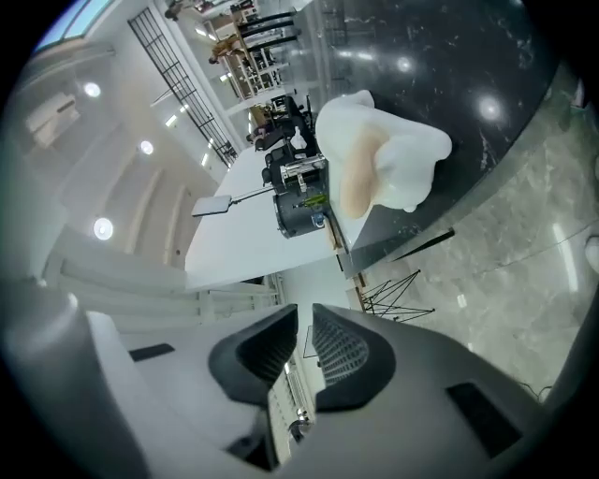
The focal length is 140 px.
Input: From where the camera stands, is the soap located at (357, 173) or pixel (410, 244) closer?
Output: soap located at (357, 173)
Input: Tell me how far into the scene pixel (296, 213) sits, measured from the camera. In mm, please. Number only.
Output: 1718
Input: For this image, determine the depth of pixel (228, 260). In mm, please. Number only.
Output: 1512
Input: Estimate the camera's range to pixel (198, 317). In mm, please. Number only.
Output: 1752
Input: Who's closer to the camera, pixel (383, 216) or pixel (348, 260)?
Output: pixel (383, 216)
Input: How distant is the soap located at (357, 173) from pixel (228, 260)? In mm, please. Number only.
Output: 1695
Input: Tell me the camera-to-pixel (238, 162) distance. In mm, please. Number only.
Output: 3906
